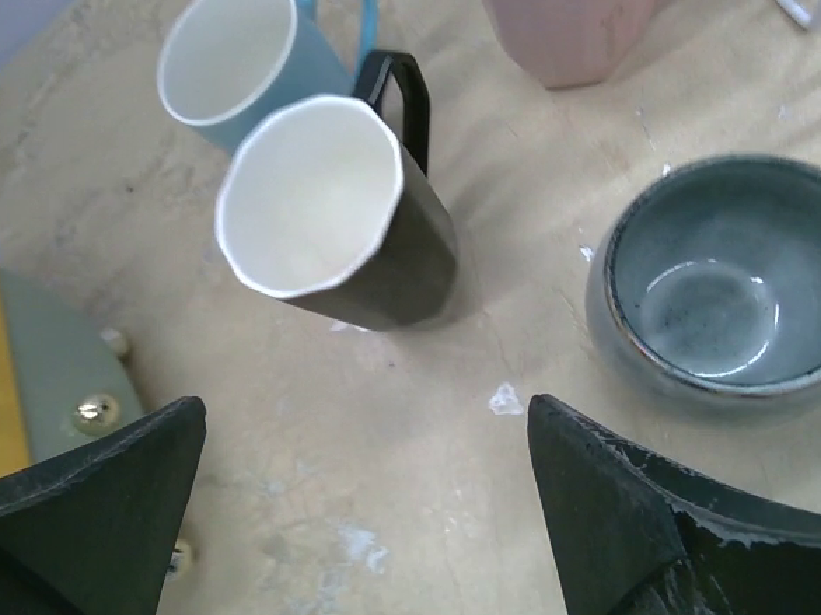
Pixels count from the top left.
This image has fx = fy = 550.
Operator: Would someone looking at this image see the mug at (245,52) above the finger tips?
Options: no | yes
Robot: yes
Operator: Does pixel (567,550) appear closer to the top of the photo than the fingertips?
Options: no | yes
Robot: no
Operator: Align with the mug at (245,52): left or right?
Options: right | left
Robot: left
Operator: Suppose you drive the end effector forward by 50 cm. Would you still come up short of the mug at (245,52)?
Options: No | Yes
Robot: No
